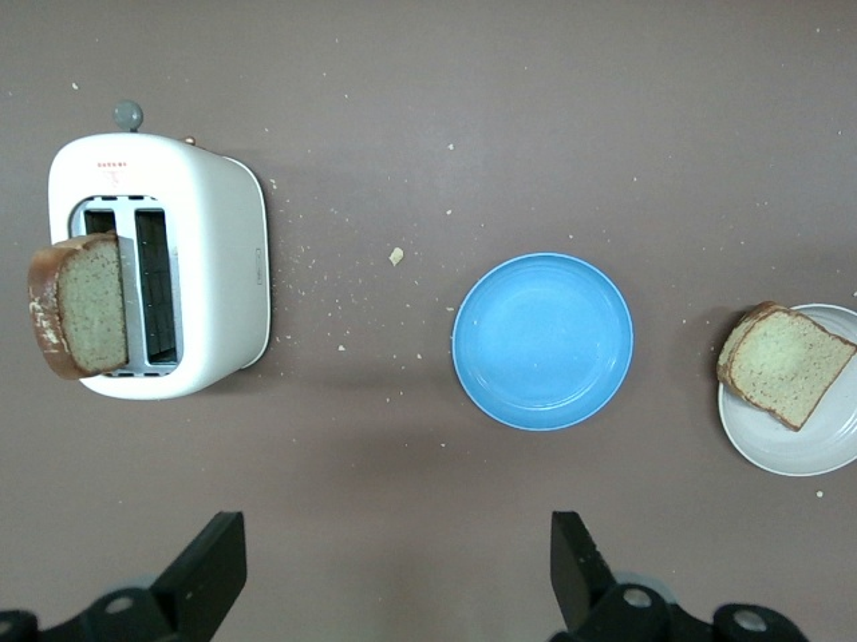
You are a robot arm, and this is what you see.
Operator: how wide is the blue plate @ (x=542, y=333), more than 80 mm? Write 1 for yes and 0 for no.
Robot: 1
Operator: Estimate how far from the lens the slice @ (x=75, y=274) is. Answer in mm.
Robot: 372
